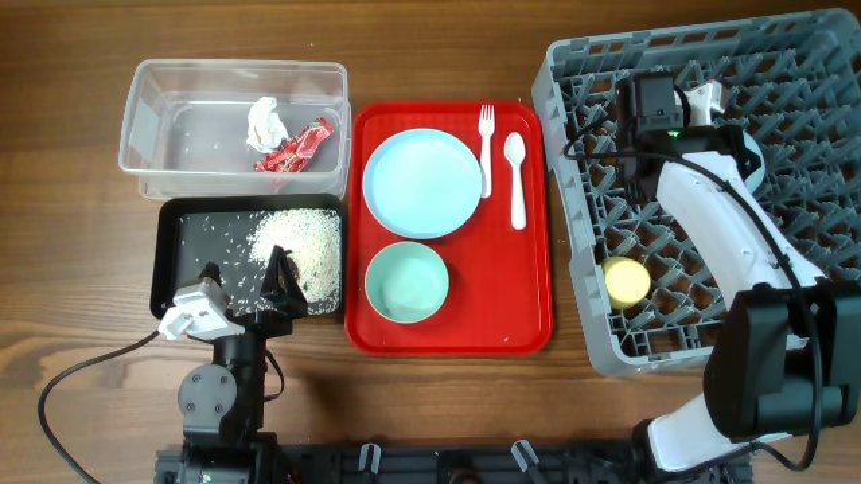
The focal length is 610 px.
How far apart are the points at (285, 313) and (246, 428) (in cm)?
13.3
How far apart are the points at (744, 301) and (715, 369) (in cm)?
7.6
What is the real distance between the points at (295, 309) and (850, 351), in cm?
53.1
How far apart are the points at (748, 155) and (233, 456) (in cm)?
69.7
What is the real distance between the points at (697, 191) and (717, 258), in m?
0.067
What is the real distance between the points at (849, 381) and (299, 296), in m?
0.537
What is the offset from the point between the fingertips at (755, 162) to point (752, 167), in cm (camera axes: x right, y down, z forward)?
-1.1, 0.9, -1.4
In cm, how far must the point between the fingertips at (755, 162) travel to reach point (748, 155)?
2.2
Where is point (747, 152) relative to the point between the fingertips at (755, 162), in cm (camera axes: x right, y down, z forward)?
-1.8, -1.0, -1.5
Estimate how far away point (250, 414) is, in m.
0.655
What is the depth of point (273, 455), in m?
0.695
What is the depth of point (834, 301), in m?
0.437
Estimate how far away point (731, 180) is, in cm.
55.3
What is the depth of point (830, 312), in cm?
46.4
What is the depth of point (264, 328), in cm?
69.7
